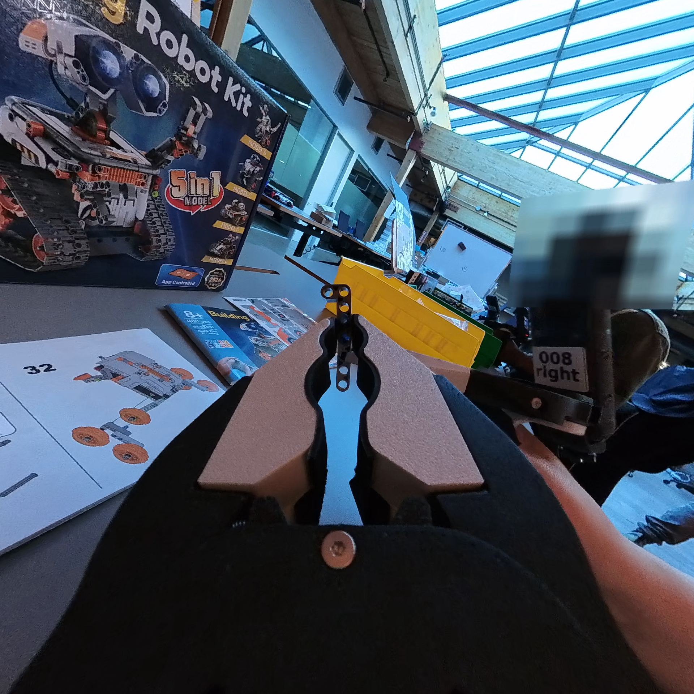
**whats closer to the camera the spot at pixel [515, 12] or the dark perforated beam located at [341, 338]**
The dark perforated beam located at [341, 338].

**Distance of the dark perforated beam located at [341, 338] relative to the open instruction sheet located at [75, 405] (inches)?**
~6 inches.

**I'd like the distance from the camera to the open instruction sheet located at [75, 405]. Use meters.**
~0.16 meters.

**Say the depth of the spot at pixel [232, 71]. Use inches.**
~10 inches.

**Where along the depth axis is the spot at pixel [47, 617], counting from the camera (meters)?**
~0.10 meters.

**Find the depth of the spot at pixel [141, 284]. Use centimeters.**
~30 centimeters.

